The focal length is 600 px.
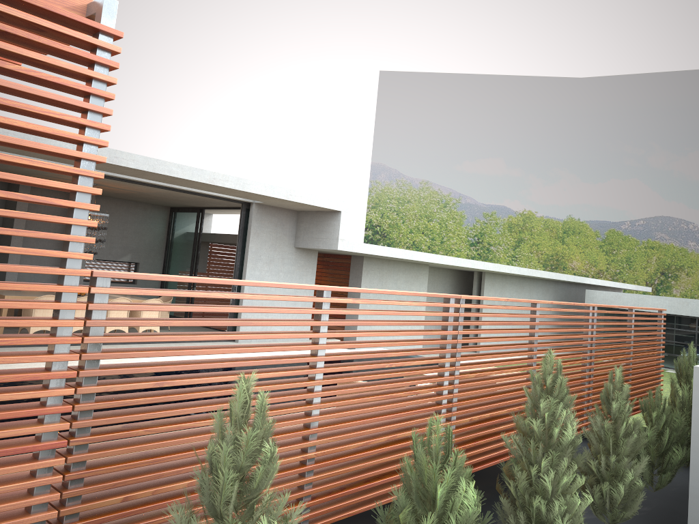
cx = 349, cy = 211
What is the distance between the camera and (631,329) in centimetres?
971

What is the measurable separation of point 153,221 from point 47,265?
315cm

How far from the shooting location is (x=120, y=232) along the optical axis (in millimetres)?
16819

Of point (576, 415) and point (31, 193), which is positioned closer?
point (576, 415)

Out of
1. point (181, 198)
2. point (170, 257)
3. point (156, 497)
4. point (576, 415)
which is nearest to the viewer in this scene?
point (156, 497)

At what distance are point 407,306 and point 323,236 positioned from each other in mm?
5436

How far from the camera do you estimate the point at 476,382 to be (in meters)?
6.07

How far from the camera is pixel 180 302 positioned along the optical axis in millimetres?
17003

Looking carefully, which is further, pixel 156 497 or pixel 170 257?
pixel 170 257

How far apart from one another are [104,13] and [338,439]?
10.8 feet

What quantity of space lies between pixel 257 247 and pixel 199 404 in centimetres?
1069

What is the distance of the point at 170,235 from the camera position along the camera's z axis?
17.8m

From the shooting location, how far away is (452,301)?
5.79 m

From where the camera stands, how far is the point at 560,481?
529cm

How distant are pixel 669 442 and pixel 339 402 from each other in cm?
576

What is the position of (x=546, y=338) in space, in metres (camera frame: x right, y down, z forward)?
(2.38, 1.54, 7.29)

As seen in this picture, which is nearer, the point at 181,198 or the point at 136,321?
the point at 136,321

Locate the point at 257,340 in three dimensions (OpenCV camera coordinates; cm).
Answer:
(-218, 306, 1432)

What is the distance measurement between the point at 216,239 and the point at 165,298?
9.43 ft

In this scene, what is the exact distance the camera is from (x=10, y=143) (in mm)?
2845

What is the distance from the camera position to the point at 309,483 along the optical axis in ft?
14.3

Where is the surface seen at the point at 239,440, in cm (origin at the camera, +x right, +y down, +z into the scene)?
(-53, 111, 293)

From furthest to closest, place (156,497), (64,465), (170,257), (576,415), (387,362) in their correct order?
(170,257), (576,415), (387,362), (156,497), (64,465)
